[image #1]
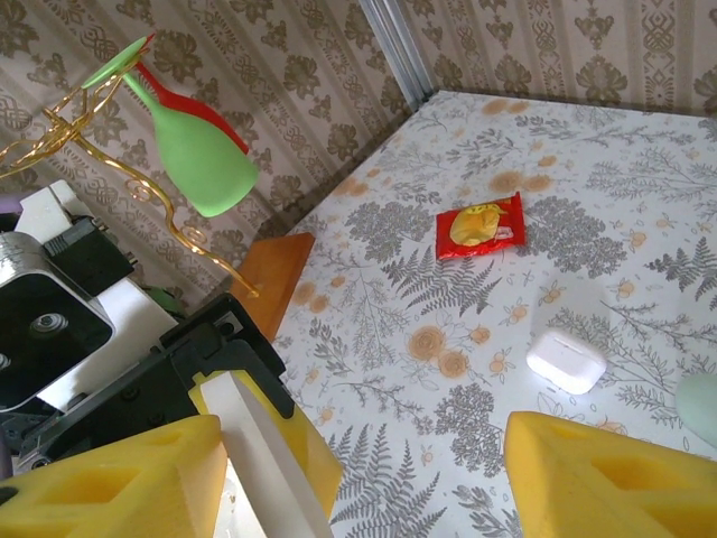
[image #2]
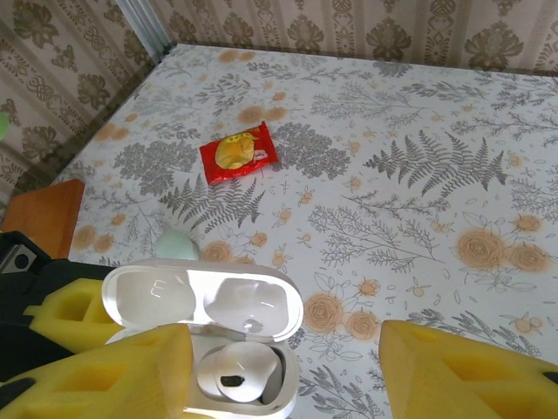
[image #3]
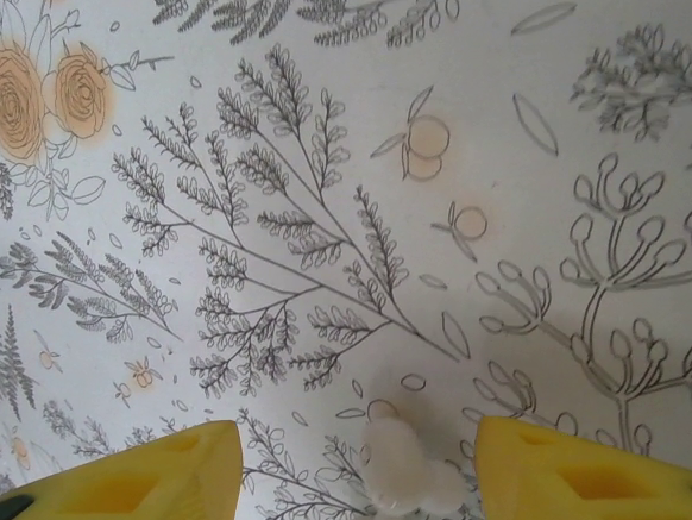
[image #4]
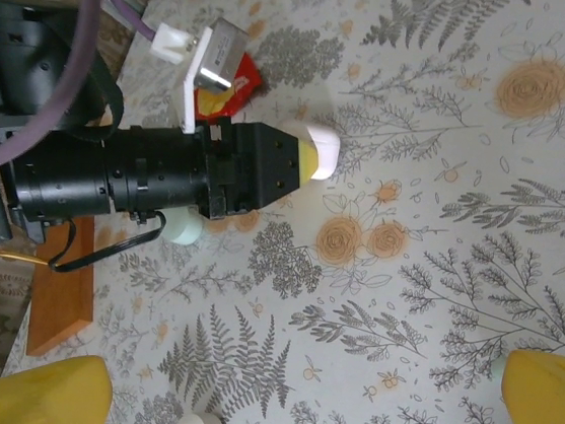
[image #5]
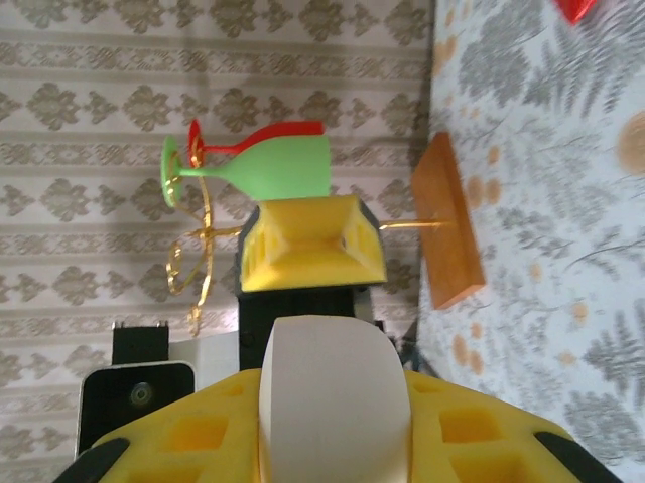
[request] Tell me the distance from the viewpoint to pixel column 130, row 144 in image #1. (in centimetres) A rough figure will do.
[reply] Somewhere near 63 centimeters.
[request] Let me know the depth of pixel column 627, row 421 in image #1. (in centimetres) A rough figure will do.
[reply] 33 centimeters from the camera.
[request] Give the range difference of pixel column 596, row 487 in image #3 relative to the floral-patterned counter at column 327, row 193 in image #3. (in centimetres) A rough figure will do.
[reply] Something like -4 centimeters.
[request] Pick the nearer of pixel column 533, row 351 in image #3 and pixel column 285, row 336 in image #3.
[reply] Going with pixel column 533, row 351 in image #3.
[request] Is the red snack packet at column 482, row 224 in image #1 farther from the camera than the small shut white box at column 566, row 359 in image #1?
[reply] Yes
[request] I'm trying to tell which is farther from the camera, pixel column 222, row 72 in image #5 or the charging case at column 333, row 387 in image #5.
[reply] Looks like pixel column 222, row 72 in image #5.
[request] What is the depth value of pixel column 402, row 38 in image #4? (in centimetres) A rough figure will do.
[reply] That's 35 centimeters.
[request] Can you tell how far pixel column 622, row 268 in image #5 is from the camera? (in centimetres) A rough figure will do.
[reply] Looks like 27 centimeters.
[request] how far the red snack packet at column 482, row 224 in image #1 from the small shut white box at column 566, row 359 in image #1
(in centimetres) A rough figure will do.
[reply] Estimated: 19 centimeters.
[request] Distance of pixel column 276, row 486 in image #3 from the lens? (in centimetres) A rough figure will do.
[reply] That's 14 centimeters.
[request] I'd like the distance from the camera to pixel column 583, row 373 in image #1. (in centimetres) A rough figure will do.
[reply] It's roughly 34 centimeters from the lens.
